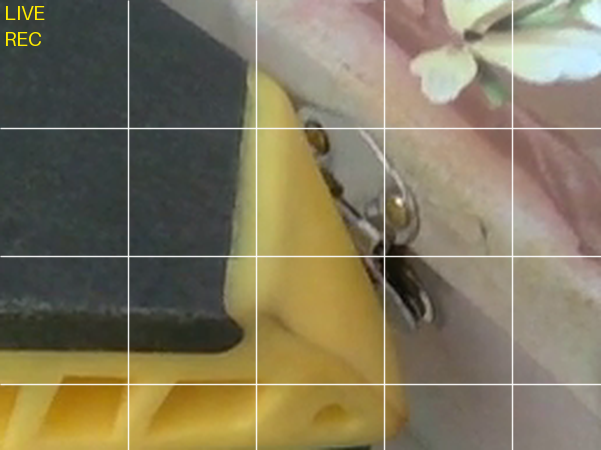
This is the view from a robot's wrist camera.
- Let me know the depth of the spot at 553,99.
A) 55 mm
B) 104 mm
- B
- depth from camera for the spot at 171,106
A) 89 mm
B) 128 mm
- A
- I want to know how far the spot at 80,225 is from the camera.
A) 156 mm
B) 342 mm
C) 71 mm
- C
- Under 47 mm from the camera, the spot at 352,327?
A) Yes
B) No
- B
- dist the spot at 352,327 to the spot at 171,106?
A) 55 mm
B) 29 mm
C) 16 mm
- B
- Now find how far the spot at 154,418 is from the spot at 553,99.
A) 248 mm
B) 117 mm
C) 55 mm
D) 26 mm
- C
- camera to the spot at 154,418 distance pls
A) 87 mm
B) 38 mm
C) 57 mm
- A
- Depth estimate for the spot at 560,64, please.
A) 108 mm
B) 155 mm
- A
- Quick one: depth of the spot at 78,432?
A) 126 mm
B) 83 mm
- B
